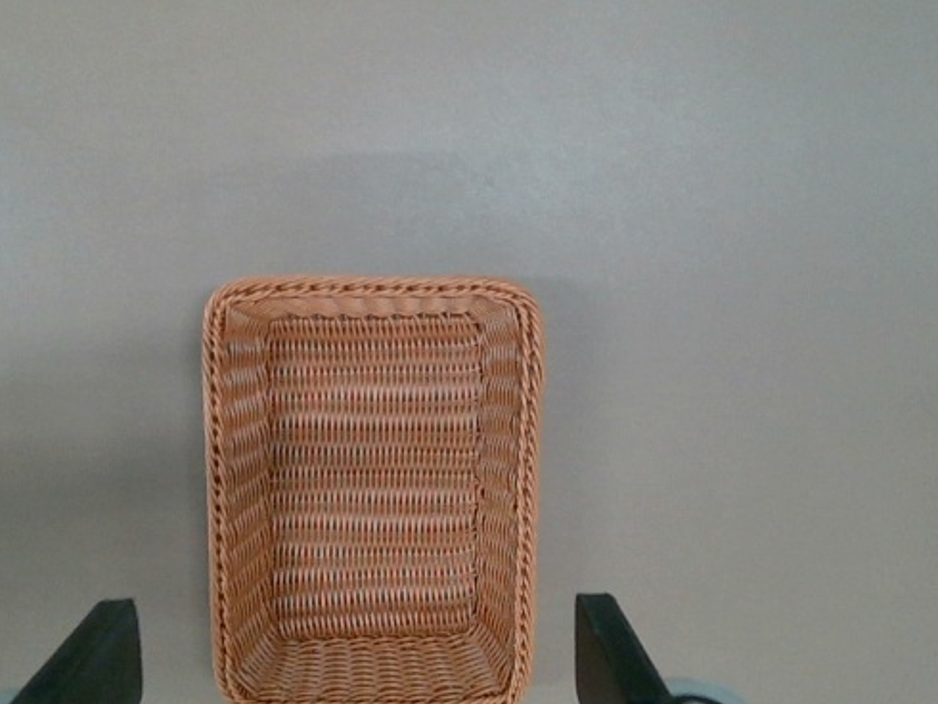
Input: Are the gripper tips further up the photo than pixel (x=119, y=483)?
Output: no
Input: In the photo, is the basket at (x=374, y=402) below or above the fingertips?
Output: above
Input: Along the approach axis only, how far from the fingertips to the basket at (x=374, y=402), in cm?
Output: 42.8
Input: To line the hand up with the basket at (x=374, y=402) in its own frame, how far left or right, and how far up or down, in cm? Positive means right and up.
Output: -1.1, -4.0
